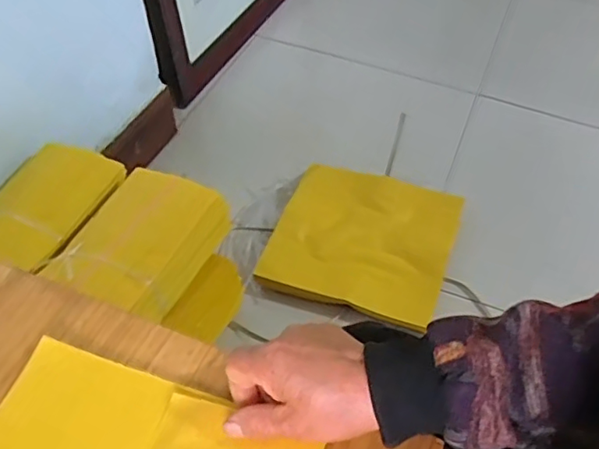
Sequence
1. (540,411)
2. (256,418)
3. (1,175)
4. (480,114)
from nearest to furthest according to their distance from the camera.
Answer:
(540,411), (256,418), (1,175), (480,114)

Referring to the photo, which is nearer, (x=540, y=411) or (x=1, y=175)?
(x=540, y=411)

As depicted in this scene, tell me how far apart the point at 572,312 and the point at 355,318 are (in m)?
0.645

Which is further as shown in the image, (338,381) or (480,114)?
(480,114)

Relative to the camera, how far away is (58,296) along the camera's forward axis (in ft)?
1.504

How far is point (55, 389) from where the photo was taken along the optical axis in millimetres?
403

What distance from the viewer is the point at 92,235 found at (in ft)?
2.444

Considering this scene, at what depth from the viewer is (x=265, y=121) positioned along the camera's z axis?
1.459 meters

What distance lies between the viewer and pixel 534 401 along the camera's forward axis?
321mm

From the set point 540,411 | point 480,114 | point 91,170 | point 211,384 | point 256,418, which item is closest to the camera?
point 540,411

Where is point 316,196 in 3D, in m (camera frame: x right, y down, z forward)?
(0.034, -0.052, 1.066)

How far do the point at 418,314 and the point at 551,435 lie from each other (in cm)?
61.0

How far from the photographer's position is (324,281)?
0.958 meters

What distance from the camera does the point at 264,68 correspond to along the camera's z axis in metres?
1.432

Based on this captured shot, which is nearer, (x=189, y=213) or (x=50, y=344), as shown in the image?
(x=50, y=344)

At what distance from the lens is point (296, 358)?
0.351m

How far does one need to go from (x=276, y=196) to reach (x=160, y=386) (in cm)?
72.4

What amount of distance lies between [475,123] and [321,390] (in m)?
1.260

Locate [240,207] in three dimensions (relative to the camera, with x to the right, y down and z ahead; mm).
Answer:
(-108, -31, 1105)

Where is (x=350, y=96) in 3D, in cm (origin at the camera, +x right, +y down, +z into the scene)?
(13.9, -33.7, 151.0)

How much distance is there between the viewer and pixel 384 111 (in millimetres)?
1516

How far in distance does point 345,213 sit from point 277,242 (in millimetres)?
143

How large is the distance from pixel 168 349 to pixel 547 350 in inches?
10.46
